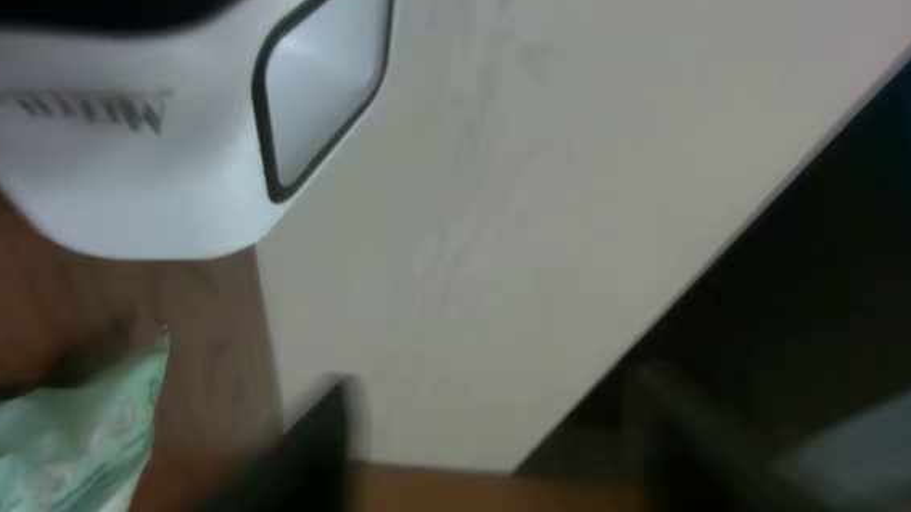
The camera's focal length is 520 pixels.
### Please report the left/right offset of the mint-green plastic packet from the gripper. Answer in cm. Count right as positive.
-12.8

### Is moving up or moving down in the wrist cam view what aims the gripper at the mint-green plastic packet?
down

